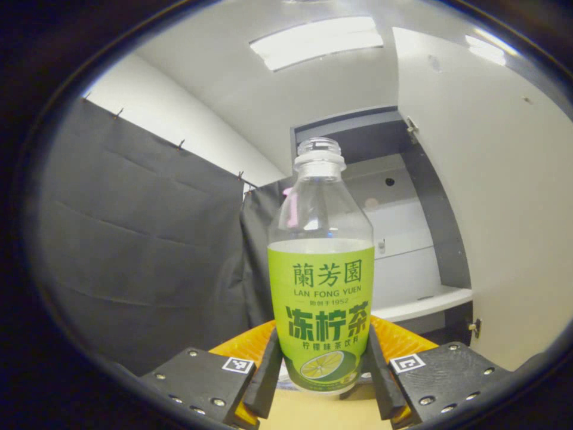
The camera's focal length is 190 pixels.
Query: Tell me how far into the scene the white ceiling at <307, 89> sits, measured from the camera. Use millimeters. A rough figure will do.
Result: Around 1644 mm
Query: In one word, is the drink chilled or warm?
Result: Unknown
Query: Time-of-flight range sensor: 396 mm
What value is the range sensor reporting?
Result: 396 mm
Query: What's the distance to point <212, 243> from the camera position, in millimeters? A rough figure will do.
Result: Around 1123 mm
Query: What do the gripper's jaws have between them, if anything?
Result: A labelled plastic bottle
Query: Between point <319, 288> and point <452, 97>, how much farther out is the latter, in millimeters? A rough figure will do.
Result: Around 96 mm
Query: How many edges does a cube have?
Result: Twelve edges
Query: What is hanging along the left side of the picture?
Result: It is a dark grey or black curtain.
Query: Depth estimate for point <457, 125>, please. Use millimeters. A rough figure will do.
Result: Around 209 mm
